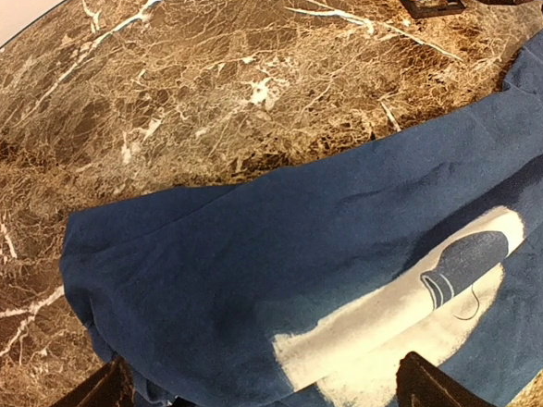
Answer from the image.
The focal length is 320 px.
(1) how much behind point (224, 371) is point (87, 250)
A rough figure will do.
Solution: roughly 5 cm
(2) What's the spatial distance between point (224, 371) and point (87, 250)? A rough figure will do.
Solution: roughly 13 cm
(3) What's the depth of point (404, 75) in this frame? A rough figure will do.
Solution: roughly 24 cm
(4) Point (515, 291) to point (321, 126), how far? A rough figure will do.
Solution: roughly 21 cm
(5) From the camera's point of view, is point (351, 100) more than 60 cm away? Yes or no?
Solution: no
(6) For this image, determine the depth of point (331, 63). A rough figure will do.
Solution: roughly 24 cm
